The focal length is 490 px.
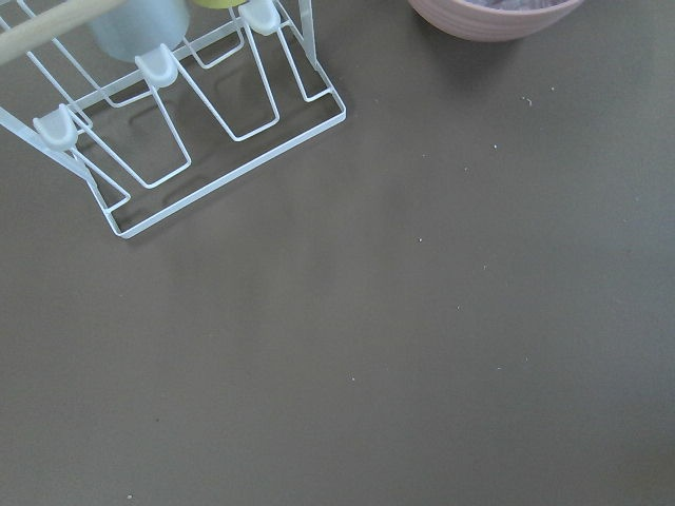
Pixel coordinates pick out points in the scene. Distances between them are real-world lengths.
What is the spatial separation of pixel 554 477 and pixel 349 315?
21.0 cm

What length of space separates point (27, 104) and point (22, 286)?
16.6 centimetres

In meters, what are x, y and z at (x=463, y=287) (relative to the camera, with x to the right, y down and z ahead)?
(0.108, 0.027, 0.421)

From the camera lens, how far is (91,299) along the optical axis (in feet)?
1.368

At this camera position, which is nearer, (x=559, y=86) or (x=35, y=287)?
(x=35, y=287)

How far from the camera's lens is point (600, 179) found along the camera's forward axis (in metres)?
0.438

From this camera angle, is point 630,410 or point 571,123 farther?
point 571,123

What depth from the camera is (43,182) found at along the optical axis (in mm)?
434

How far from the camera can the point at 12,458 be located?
1.298 feet

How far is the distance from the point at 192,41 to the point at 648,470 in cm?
54.2

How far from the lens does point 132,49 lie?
1.158ft

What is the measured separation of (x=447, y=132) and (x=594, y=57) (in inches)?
6.27

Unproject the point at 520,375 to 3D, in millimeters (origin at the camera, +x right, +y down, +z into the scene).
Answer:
(152, 100, 409)

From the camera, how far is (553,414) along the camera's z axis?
404 mm

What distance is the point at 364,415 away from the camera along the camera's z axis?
403 millimetres

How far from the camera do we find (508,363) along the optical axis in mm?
411

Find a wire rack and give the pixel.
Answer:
(180, 136)

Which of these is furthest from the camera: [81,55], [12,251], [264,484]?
[81,55]
